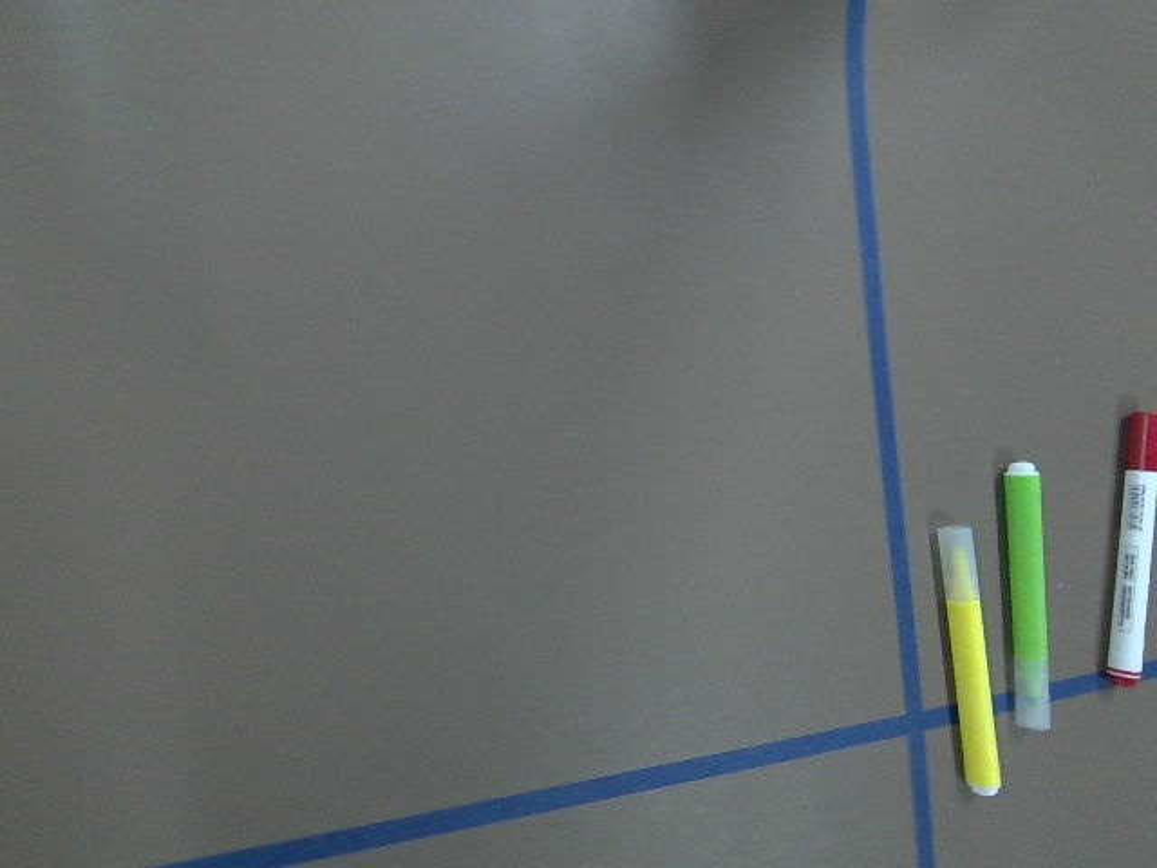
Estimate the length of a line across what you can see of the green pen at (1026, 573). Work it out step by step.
Real span ≈ 13.4 cm
Edges: (1021, 461), (1034, 729)
Span in pixels = √((1034 − 1021)² + (729 − 461)²) = 268 px
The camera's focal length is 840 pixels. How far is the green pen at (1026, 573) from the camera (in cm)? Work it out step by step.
Depth = focal length × real span / span in pixels = 840 × 13.4 / 268 = 42.0 cm
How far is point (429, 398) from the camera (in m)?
0.339
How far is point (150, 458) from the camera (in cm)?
31.0
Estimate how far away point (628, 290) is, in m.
0.364
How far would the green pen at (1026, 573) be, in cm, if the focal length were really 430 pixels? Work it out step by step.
Depth = focal length × real span / span in pixels = 430 × 13.4 / 268 = 21.5 cm
